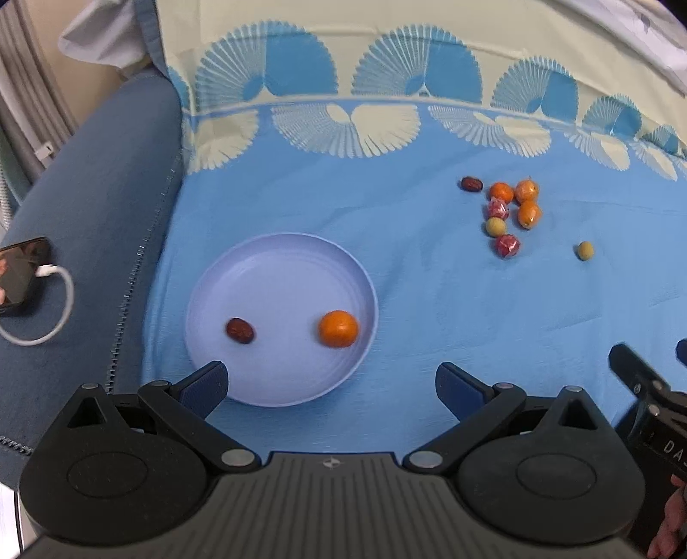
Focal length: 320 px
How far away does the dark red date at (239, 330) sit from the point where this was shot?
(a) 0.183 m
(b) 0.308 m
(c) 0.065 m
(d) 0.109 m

b

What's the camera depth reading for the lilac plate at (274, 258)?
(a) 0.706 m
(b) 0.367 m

b

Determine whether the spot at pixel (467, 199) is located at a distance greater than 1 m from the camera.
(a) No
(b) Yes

a

